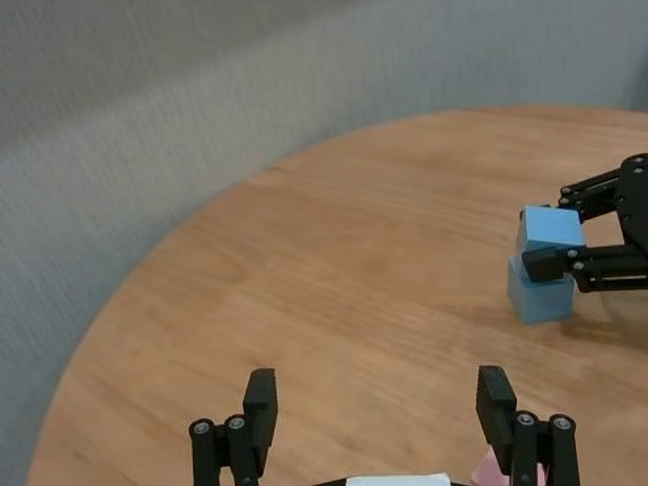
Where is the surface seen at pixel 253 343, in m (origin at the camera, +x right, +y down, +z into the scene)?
(-0.047, 0.068, 0.348)

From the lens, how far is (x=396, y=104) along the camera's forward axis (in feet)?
2.051

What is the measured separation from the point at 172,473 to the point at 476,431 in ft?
0.549

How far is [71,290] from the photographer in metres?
0.456

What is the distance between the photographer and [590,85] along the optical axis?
932 millimetres

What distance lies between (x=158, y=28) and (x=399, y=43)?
286 mm

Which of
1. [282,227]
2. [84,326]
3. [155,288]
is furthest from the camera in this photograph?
[84,326]

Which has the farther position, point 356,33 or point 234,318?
point 356,33

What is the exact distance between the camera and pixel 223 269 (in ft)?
1.370

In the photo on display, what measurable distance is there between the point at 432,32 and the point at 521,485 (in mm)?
593

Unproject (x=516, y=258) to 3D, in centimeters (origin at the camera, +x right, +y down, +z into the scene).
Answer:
(11.9, 1.0, 31.4)

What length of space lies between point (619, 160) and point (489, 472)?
32.1 cm

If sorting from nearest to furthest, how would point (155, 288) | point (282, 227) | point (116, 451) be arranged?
point (116, 451) < point (155, 288) < point (282, 227)

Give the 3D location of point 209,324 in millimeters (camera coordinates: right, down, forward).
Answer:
(-82, 58, 372)

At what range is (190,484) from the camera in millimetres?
278

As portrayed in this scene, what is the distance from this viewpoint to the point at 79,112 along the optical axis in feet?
1.328

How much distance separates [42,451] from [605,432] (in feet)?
1.046

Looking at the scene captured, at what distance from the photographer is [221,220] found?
0.474 metres

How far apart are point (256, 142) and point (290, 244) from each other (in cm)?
14.4

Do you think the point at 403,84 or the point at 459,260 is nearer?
the point at 459,260

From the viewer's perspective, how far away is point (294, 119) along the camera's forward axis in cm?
53.7

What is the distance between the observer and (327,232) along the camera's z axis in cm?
42.8

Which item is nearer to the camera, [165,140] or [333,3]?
[165,140]
